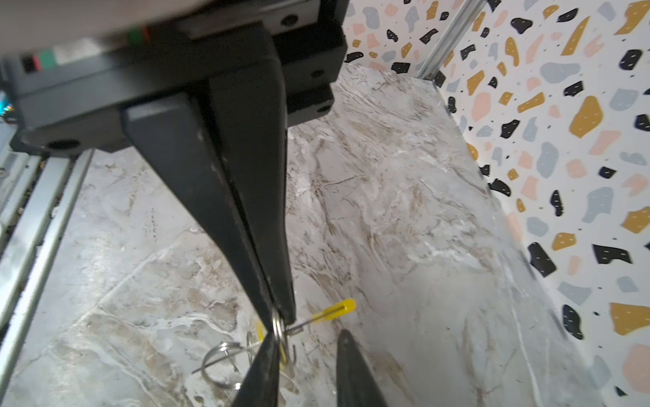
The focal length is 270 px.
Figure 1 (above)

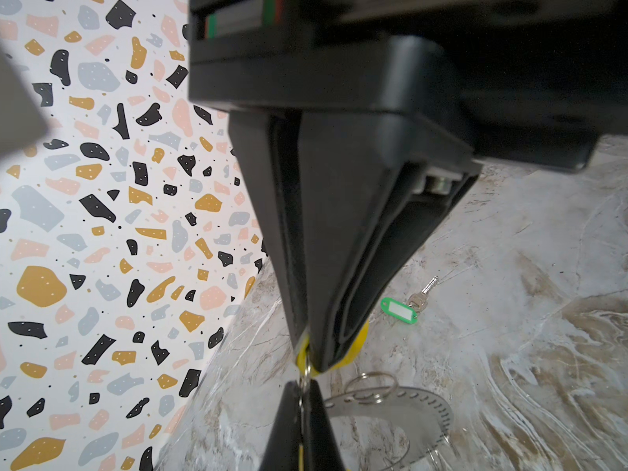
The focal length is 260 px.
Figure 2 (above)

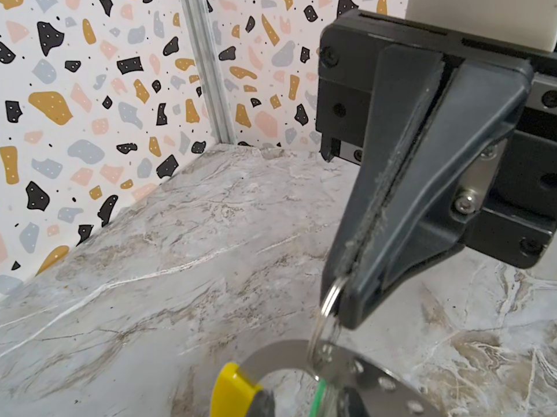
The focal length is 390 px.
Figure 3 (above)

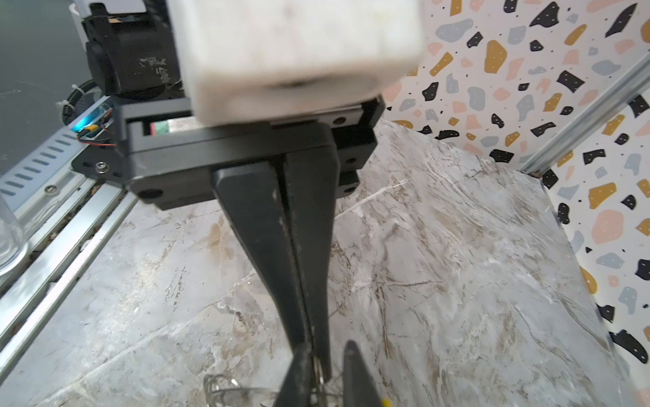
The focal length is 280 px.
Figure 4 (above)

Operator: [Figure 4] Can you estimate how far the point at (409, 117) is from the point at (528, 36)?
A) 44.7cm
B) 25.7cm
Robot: B
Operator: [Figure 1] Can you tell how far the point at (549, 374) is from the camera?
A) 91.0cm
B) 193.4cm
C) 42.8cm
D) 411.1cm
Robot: C
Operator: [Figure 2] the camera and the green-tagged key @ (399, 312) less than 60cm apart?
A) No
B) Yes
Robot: B
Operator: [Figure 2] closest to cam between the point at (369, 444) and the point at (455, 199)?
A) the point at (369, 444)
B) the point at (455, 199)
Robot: B
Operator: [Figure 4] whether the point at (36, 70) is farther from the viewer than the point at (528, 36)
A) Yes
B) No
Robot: B
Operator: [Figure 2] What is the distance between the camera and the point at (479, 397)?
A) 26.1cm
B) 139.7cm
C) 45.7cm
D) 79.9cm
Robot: A
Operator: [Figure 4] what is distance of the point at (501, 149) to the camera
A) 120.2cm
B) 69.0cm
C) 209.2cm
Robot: B
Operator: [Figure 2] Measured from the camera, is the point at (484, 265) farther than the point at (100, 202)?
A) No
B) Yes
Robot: A
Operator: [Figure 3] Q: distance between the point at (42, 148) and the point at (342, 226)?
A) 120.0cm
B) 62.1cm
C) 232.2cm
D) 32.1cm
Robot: B
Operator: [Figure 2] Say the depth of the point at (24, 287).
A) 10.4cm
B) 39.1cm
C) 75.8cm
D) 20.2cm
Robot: B
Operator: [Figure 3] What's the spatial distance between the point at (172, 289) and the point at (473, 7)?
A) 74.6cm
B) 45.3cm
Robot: B
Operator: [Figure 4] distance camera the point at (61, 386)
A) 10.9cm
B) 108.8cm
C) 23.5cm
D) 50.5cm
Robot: C
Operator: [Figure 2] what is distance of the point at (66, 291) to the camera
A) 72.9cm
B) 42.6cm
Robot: B
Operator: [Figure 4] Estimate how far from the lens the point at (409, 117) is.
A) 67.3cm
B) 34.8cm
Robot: A
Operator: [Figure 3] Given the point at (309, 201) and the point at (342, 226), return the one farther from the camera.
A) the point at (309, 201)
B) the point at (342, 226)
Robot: A
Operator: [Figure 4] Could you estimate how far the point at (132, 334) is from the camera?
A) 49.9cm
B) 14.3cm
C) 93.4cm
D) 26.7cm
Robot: D
